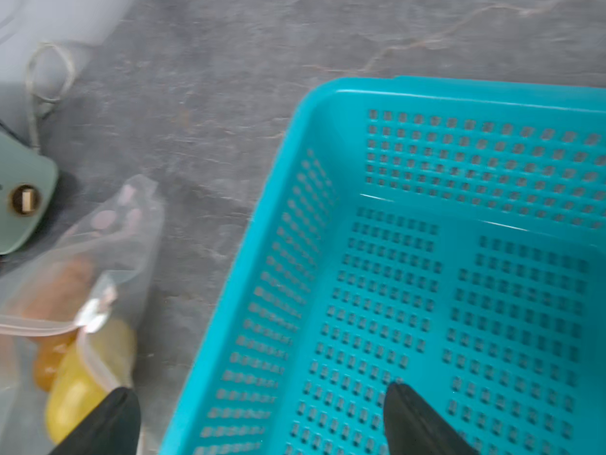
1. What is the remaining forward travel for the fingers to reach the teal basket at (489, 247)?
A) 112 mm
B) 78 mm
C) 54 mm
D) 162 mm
D
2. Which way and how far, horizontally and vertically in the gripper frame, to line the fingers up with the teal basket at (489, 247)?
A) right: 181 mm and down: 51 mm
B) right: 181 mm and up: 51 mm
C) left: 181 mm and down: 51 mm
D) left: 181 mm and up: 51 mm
A
